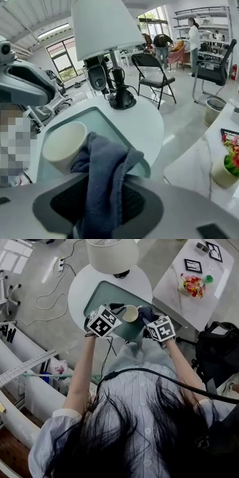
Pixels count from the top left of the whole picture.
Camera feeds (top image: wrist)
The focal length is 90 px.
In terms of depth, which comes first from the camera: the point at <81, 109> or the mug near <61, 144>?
The mug near <61, 144>, by the look of it.
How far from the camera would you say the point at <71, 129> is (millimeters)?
140 millimeters from the camera.
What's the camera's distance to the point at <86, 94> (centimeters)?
Roughly 289.3 centimeters.
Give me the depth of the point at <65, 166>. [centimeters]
Roughly 10.4 centimeters.
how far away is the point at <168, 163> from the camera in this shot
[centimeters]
It's 77.3 centimeters away.
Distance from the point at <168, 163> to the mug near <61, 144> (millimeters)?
Best guess: 909 millimeters.
